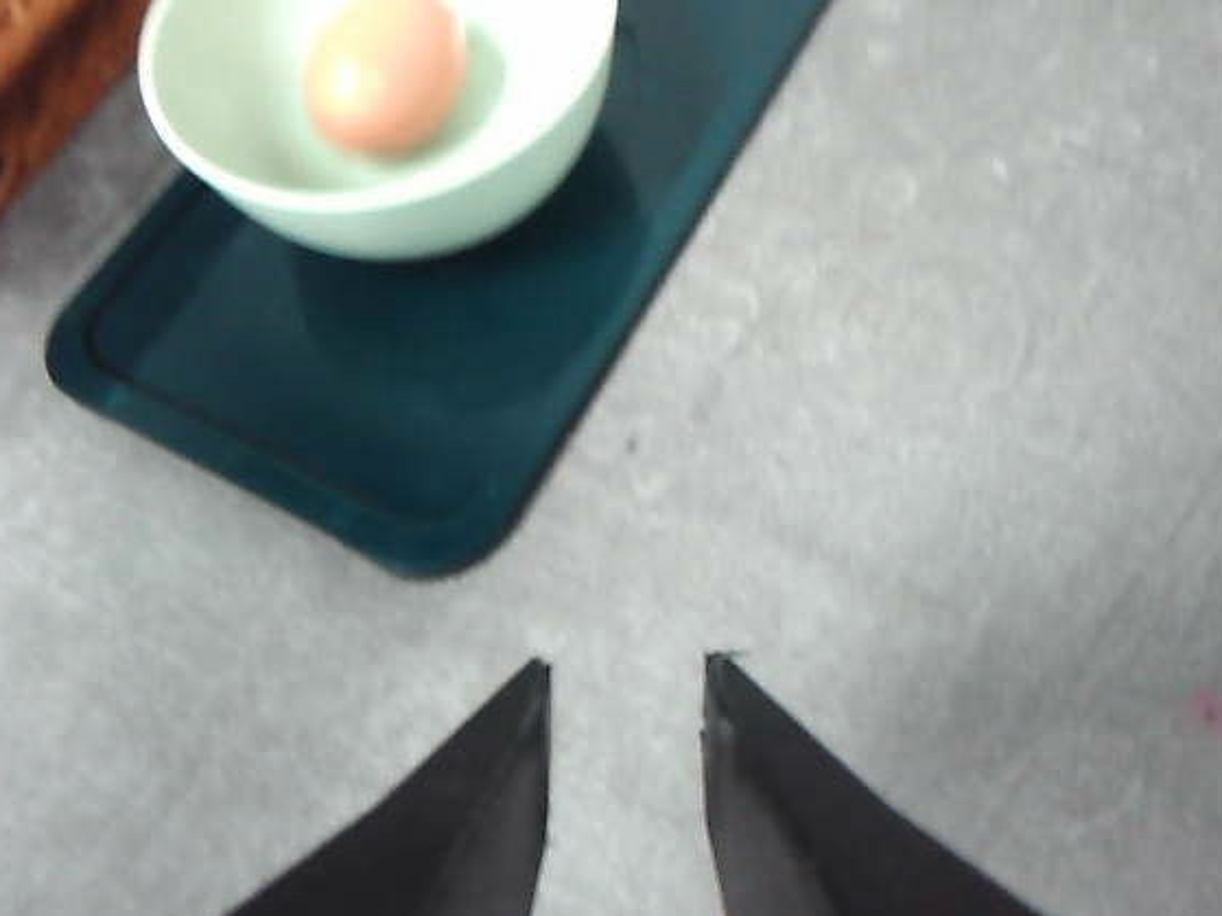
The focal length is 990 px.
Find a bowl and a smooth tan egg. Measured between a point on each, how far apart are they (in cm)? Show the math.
Bowl: pixel (243, 5), depth ≈ 29.6 cm
Smooth tan egg: pixel (383, 77), depth ≈ 28.9 cm
Gap across the image ≈ 5.0 cm
Depth gap = 29.6 - 28.9 = 0.7 cm
Total distance = √(gap across the image² + depth gap²) = √(5.0² + 0.7²) = 5.0 cm
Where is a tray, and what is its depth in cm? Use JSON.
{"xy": [394, 401], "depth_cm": 29.0}
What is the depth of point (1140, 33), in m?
0.32
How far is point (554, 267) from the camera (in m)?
0.30
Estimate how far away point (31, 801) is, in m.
0.26
